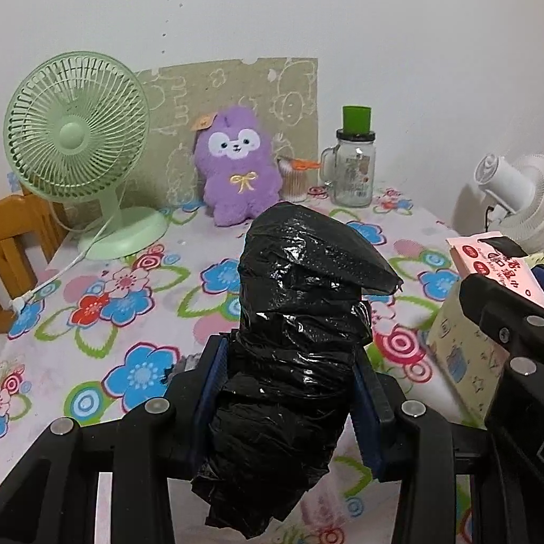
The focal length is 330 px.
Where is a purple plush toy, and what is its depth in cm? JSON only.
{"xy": [235, 161], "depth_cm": 52.9}
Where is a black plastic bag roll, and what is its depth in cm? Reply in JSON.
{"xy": [306, 269], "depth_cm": 10.2}
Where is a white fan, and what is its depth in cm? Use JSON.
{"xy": [530, 189], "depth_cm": 64.0}
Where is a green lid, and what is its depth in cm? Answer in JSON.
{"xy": [356, 118], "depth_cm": 52.3}
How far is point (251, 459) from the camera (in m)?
0.078
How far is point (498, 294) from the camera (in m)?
0.100
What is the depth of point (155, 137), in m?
0.575
